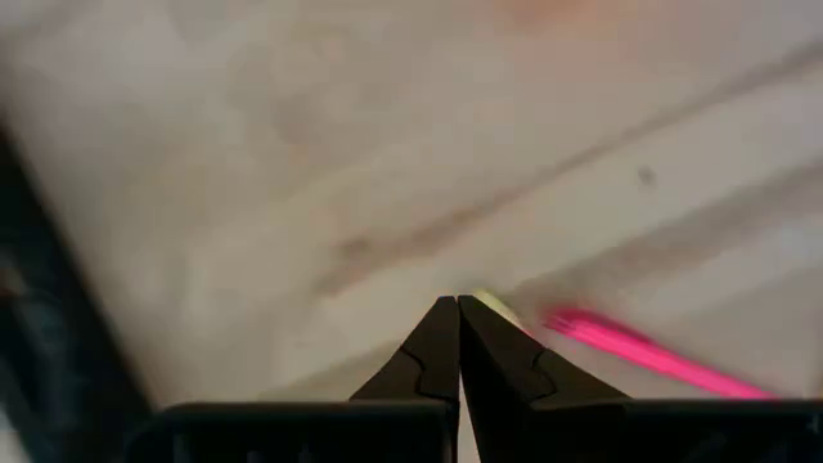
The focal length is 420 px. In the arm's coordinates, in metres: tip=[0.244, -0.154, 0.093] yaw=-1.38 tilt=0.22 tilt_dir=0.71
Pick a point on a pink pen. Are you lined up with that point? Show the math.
Pink pen: at (587, 327)
Where the gripper would land: (459, 242)
Error right in the image ≈ 0.062 m
Error up in the image ≈ -0.039 m
Image right, in the arm's axes = (cos(yaw), sin(yaw)) = (cos(-1.38), sin(-1.38)) = (0.190, -0.982)
Image up, in the arm's axes = (-sin(yaw), cos(yaw)) = (0.982, 0.190)
Move = error right · image right + error up · image up = 0.062 · (0.190, -0.982) + (-0.039) · (0.982, 0.190) = (-0.027, -0.068) m
New position = tip + move = (0.244, -0.154) + (-0.027, -0.068) = (0.217, -0.222) m
Distance to move = √((-0.027)² + (-0.068)²) = 0.073 m
Lined up (within 0.02 m)? 0.073 ≥ 0.02, so no
